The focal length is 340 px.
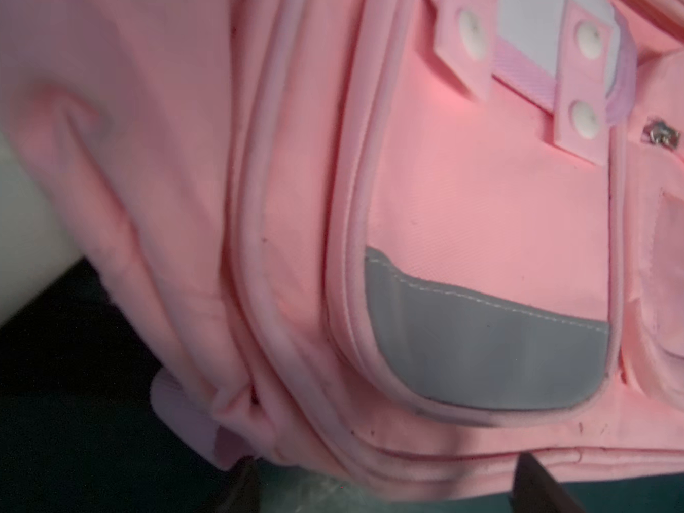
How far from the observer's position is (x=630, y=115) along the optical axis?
13.6cm

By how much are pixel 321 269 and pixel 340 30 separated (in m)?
0.06

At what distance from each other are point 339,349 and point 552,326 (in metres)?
0.08

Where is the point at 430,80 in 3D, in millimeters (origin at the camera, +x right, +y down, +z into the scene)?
(27, -50, 100)

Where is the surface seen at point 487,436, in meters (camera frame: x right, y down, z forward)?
(0.050, 0.058, 0.110)

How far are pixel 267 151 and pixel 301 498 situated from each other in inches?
4.43

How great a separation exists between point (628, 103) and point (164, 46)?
0.17m

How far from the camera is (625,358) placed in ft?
0.44

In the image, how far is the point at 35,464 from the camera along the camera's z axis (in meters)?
0.10

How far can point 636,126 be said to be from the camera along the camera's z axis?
0.455 feet

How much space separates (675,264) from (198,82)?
0.21 metres

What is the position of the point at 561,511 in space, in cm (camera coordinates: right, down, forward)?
(4.5, 4.9, 6.3)

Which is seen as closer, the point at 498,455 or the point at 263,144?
the point at 263,144

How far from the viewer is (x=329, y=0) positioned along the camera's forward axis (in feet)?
0.29

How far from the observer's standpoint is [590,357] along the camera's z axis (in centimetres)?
11.8

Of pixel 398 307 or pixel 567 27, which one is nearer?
pixel 398 307

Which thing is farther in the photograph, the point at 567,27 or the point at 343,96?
the point at 567,27

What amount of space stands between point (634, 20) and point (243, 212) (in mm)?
195

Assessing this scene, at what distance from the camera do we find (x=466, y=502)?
14.8 centimetres

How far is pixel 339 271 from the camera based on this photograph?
8.9cm

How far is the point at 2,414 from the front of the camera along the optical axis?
0.10 meters
